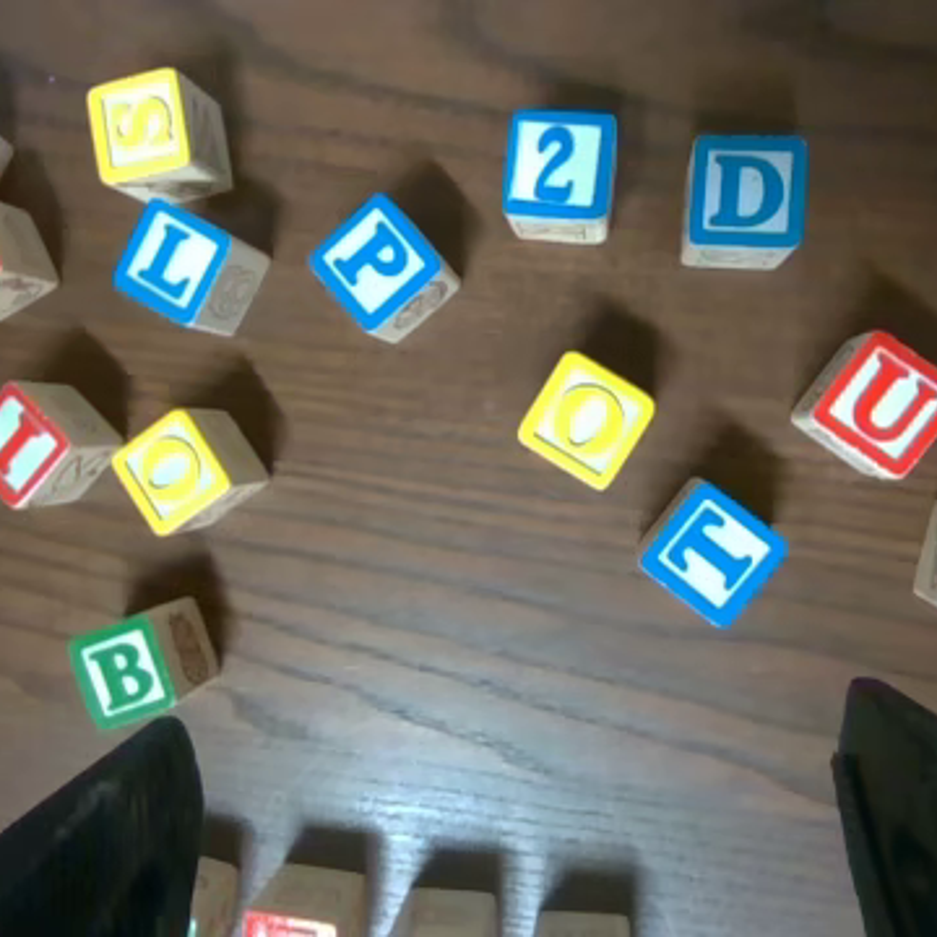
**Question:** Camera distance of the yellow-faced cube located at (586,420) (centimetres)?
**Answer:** Around 23.7 centimetres.

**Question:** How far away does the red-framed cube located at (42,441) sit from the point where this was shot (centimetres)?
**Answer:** Looks like 26.2 centimetres.

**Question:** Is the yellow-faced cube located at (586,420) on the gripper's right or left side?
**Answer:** right

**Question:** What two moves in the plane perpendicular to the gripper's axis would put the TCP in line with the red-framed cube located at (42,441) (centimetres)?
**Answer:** The gripper should go 14.2 centimetres to the left and 3.1 centimetres down.

